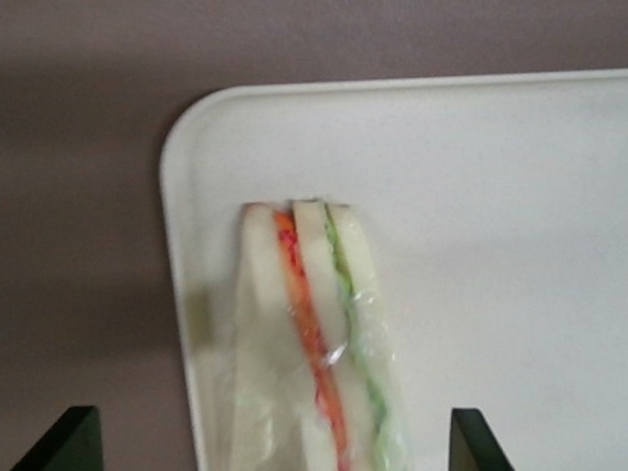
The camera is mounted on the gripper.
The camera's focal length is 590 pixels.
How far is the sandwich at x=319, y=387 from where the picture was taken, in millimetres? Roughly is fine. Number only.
215
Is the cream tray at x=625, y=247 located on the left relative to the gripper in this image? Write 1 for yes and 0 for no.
0
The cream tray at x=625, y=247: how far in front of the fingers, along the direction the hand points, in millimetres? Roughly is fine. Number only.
130
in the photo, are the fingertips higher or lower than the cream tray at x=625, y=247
lower
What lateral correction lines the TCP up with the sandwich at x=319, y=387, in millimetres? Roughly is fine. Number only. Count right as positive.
11
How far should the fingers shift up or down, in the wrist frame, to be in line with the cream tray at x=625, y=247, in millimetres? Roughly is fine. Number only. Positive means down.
-20
